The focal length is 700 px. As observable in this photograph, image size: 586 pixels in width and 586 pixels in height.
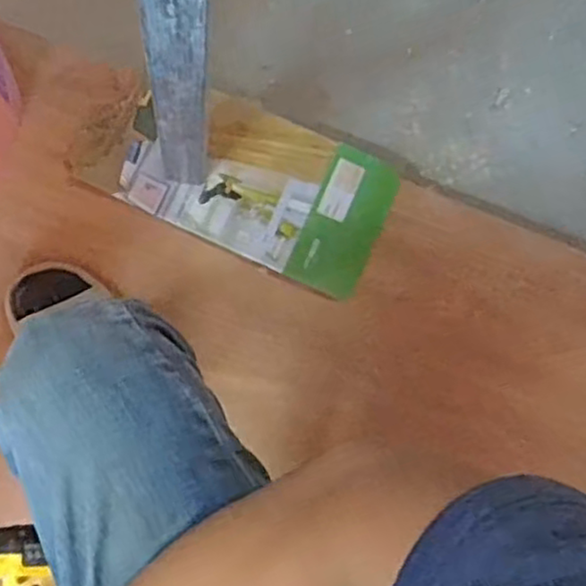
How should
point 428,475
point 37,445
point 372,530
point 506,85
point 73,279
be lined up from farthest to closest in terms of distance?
point 506,85 → point 428,475 → point 73,279 → point 37,445 → point 372,530

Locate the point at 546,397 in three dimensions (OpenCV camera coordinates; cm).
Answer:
(31.5, 12.7, 95.7)

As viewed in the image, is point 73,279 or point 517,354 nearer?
point 73,279

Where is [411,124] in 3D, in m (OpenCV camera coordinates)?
(0.168, -0.248, 1.026)

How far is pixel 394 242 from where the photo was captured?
3.030 ft

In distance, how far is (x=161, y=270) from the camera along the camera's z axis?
880 mm

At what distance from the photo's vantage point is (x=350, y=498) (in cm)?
32.0

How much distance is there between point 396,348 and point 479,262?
0.155m

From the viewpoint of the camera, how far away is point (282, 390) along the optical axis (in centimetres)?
89.2

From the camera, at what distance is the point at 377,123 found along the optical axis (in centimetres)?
104.0

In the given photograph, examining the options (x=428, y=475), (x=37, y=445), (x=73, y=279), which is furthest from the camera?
(x=428, y=475)

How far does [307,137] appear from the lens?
0.917 metres

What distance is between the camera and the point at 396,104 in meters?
1.022

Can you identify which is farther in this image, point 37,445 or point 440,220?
point 440,220

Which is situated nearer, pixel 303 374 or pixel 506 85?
pixel 303 374

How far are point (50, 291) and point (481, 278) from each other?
54.6cm

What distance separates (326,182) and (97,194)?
29.6 cm

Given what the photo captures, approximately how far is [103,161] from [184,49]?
1.314ft

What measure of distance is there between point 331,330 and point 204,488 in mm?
532

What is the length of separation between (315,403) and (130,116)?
431 millimetres

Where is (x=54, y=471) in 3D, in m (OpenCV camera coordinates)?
(-0.128, 0.094, 0.369)

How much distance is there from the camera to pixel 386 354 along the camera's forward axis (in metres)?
0.917

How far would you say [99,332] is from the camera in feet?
1.250
